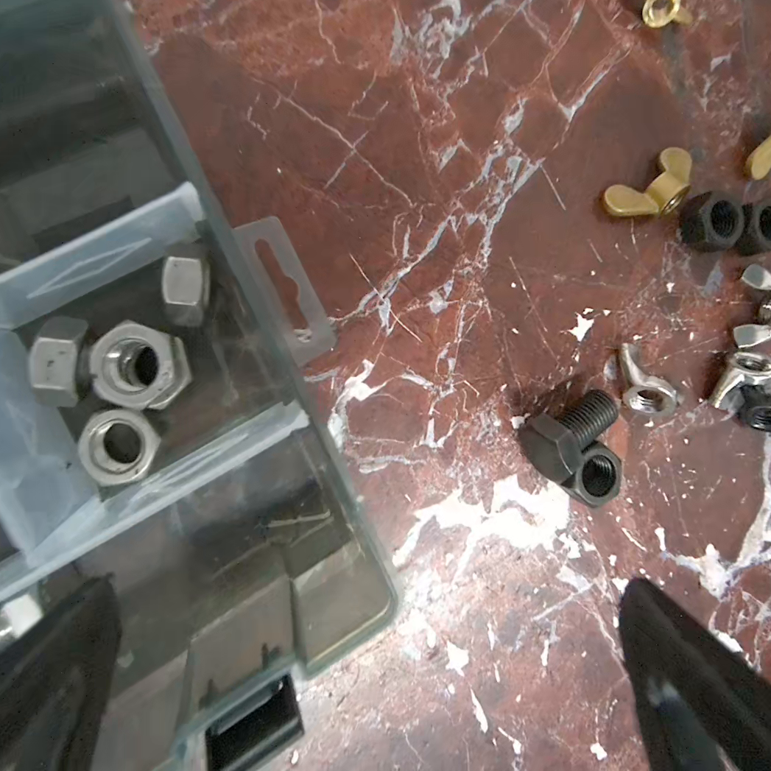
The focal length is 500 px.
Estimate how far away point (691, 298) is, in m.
0.239
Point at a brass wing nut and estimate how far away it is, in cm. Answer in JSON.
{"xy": [624, 202], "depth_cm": 22.3}
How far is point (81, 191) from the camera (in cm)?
17.6
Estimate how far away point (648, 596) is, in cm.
8.8
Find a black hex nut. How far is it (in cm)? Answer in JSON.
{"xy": [713, 220], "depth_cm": 23.8}
